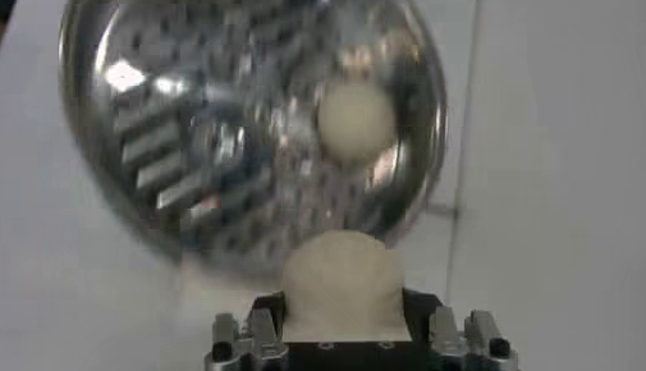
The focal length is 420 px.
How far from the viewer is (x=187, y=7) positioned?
1.237 feet

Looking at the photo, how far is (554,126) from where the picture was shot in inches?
20.35

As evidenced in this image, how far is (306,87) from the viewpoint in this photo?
15.88 inches

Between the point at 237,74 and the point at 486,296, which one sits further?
the point at 486,296

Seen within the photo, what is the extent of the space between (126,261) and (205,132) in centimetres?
19.4

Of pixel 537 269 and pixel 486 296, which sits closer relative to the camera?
pixel 537 269

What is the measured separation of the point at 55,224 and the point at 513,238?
52.8 centimetres

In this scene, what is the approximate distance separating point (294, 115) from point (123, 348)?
11.98 inches

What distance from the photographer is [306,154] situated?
1.293ft

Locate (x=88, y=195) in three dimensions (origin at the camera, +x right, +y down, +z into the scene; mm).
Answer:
(-253, 11, 456)

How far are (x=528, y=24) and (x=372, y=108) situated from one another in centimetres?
36.5

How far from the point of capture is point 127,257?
45.7 centimetres

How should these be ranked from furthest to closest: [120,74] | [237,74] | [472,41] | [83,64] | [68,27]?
[472,41] > [237,74] > [120,74] > [83,64] > [68,27]

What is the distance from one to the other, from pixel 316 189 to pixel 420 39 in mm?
168

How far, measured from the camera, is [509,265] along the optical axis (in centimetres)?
51.4

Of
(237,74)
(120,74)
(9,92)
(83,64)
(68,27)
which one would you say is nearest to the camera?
(68,27)

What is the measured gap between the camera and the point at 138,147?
342mm

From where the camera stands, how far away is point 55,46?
47.3cm

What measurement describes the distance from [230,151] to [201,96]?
0.175ft

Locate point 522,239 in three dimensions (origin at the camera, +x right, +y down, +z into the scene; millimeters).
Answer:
(245, 67, 511)

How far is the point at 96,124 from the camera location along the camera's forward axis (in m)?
0.33

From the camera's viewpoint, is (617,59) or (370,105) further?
(617,59)

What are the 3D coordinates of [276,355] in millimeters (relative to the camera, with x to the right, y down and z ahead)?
(-17, 62, 152)
